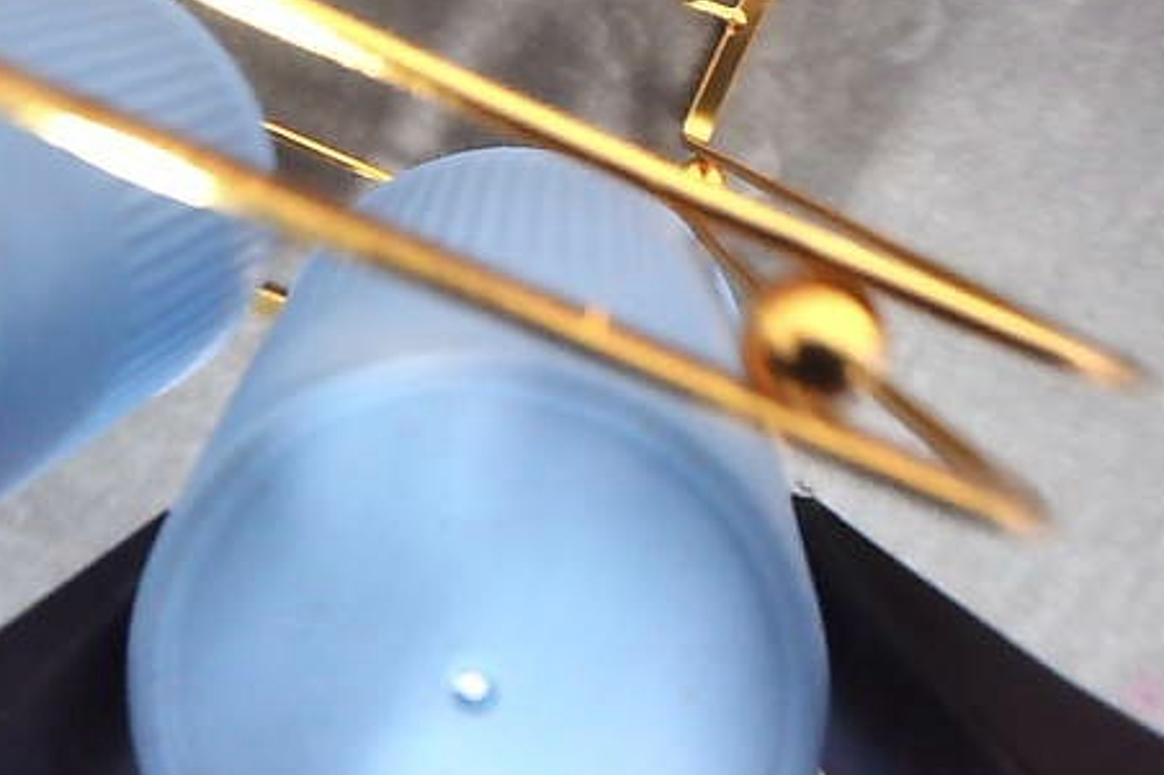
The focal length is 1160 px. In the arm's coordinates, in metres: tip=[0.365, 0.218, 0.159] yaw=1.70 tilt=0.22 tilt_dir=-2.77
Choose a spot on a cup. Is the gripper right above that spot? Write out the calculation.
Cup: at (472, 662)
Going straight down, the gripper lands at: (490, 548)
Gap right in the image ≈ 0.001 m
Gap up in the image ≈ 0.004 m
Image right, in the arm's axes = (cos(yaw), sin(yaw)) = (cos(1.70), sin(1.70)) = (-0.129, 0.992)
Image up, in the arm's axes = (-sin(yaw), cos(yaw)) = (-0.992, -0.129)
Move = gap right × image right + gap up × image up = 0.001 × (-0.129, 0.992) + 0.004 × (-0.992, -0.129) = (-0.004, 0.000) m
Goal = tip + move = (0.365, 0.218) + (-0.004, 0.000) = (0.361, 0.218) m
Distance to move = √((-0.004)² + 0.000²) = 0.004 m
Lined up (within 0.02 m)? 0.004 < 0.02, so yes
